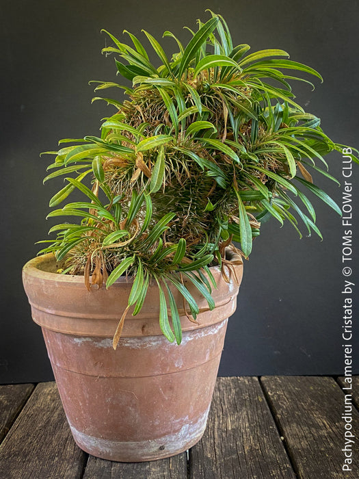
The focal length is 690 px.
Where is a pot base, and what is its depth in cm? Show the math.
Position in the image: (142, 446)
Endpoints: (83, 450), (202, 435)
Span in the image = sqrt((202 - 83)^2 + (450 - 435)^2) = 120 px
Actual span ≈ 11.2 cm
Depth = focal length * actual span / span in the image = 690 * 11.2 / 120 = 64.4 cm
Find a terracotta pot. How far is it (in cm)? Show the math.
Position in the image: (133, 373)
Endpoints: (22, 273), (203, 429)
Span in the image = sqrt((203 - 22)^2 + (429 - 273)^2) = 239 px
Actual span ≈ 21.7 cm
Depth = focal length * actual span / span in the image = 690 * 21.7 / 239 = 62.6 cm
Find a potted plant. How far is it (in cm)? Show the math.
Position in the image: (167, 235)
Endpoints: (88, 450), (225, 22)
Span in the image = sqrt((225 - 88)^2 + (450 - 22)^2) = 449 px
Actual span ≈ 39.9 cm
Depth = focal length * actual span / span in the image = 690 * 39.9 / 449 = 61.3 cm
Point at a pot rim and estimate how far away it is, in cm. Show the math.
Position in the image: (80, 278)
Endpoints: (22, 272), (242, 261)
Span in the image = sqrt((242 - 22)^2 + (272 - 261)^2) = 220 px
Actual span ≈ 20.5 cm
Depth = focal length * actual span / span in the image = 690 * 20.5 / 220 = 64.3 cm
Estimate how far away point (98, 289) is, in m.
0.594
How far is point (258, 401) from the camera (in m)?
0.761
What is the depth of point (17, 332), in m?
0.829
